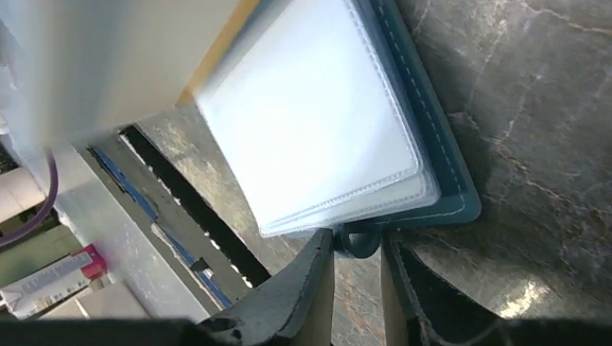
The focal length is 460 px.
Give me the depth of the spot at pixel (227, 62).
15.4 cm
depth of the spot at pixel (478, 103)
10.2 cm
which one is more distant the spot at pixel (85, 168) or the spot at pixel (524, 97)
the spot at pixel (85, 168)
